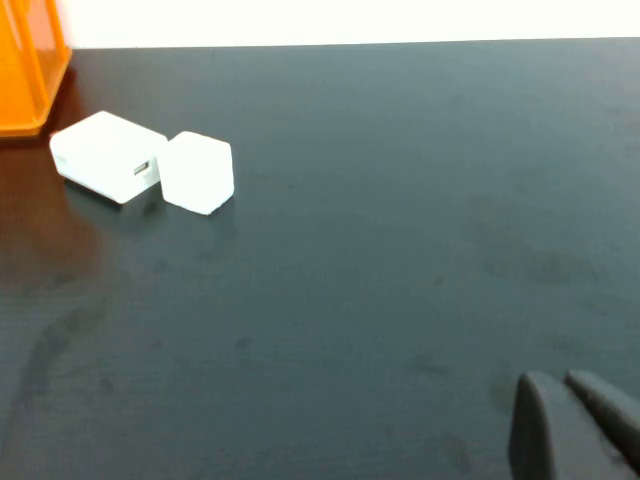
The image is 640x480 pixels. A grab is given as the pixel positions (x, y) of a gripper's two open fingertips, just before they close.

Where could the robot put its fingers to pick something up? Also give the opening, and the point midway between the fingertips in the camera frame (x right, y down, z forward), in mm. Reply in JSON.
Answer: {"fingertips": [[157, 173], [238, 200]], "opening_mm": 56, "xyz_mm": [-71, -39, 354]}

